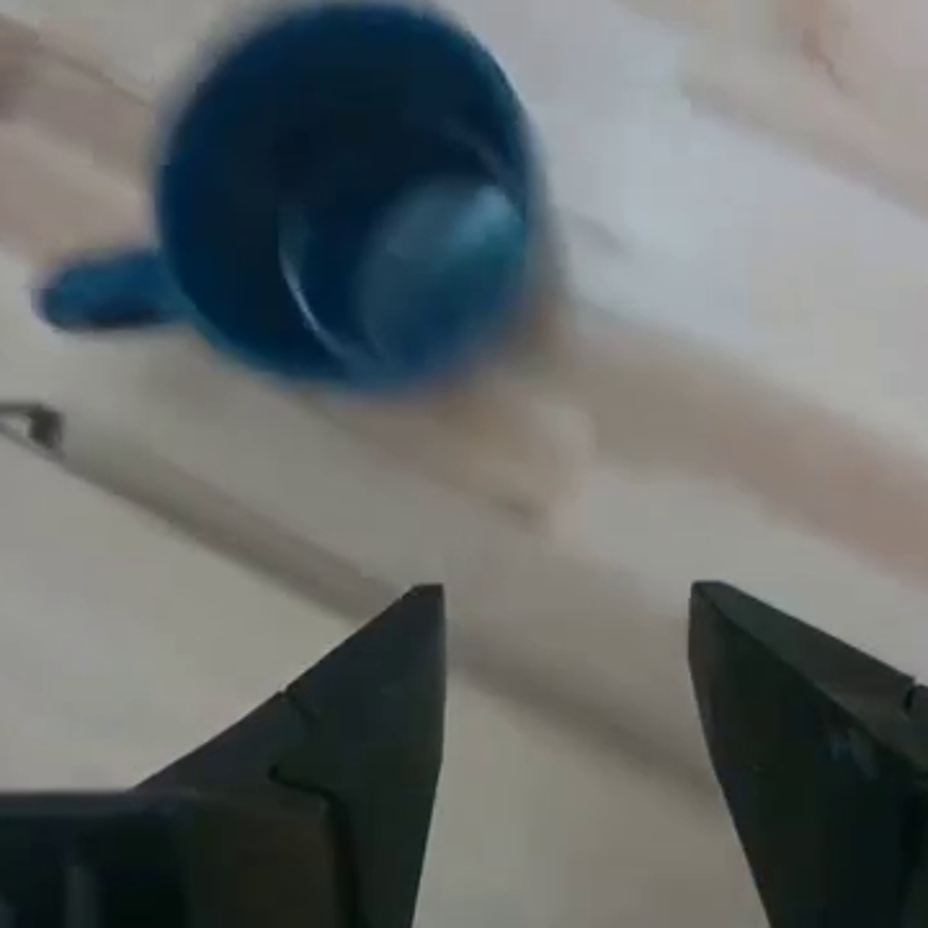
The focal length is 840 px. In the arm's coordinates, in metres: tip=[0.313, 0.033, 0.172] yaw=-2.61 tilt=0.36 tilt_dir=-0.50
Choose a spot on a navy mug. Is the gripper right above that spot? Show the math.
Navy mug: pixel (344, 184)
Going straight down, the gripper lands at: (618, 493)
Error right in the picture ≈ -0.097 m
Error up in the picture ≈ 0.108 m
Picture right, in the arm's axes = (cos(yaw), sin(yaw)) = (cos(-2.61), sin(-2.61)) = (-0.862, -0.507)
Picture up, in the arm's axes = (-sin(yaw), cos(yaw)) = (0.507, -0.862)
Move = error right · picture right + error up · picture up = -0.097 · (-0.862, -0.507) + 0.108 · (0.507, -0.862) = (0.138, -0.044) m
New position = tip + move = (0.313, 0.033) + (0.138, -0.044) = (0.451, -0.011) m
Length of the move = √(0.138² + (-0.044)²) = 0.145 m
Lined up (within 0.02 m)? 0.145 ≥ 0.02, so no
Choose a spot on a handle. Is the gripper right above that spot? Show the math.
Handle: pixel (109, 292)
Going straight down, the gripper lands at: (618, 493)
Error right in the picture ≈ -0.146 m
Error up in the picture ≈ 0.061 m
Picture right, in the arm's axes = (cos(yaw), sin(yaw)) = (cos(-2.61), sin(-2.61)) = (-0.862, -0.507)
Picture up, in the arm's axes = (-sin(yaw), cos(yaw)) = (0.507, -0.862)
Move = error right · picture right + error up · picture up = -0.146 · (-0.862, -0.507) + 0.061 · (0.507, -0.862) = (0.157, 0.021) m
New position = tip + move = (0.313, 0.033) + (0.157, 0.021) = (0.470, 0.054) m
Length of the move = √(0.157² + 0.021²) = 0.158 m
Lined up (within 0.02 m)? 0.158 ≥ 0.02, so no
